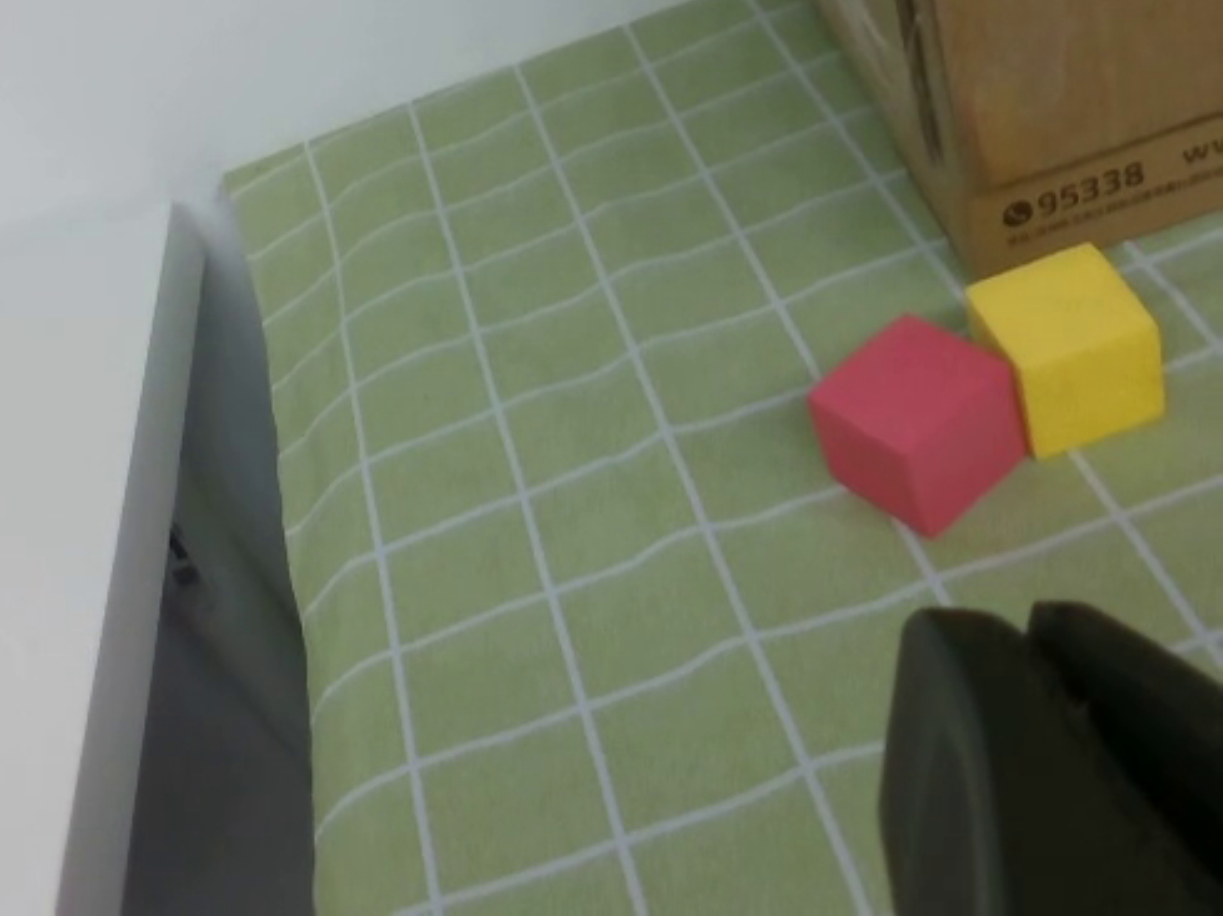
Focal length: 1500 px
is the yellow cube @ 1071,350 over 2 cm wide
Yes or no?
Answer: yes
Depth to the yellow cube @ 1071,350, please. [centimetres]
Answer: 41.2 cm
Find the distance between the red cube @ 912,425 and the yellow cube @ 1071,350. [centimetres]
Answer: 4.7 cm
